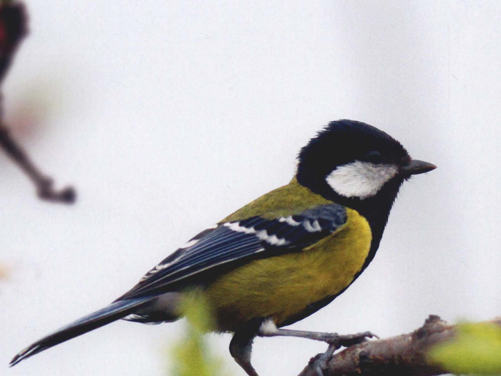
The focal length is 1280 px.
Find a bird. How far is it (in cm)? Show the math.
Location: (276, 249)
Opposite edges: (10, 364), (427, 162)
Size in the image = √((427 − 10)² + (364 − 162)²) = 463 px
Real size ≈ 12.4 cm
Depth = focal length × real size ÷ size in the image = 1280 × 12.4 ÷ 463 = 34.3 cm
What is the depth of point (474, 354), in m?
0.180
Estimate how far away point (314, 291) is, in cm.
33.8
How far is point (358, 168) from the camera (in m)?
0.379
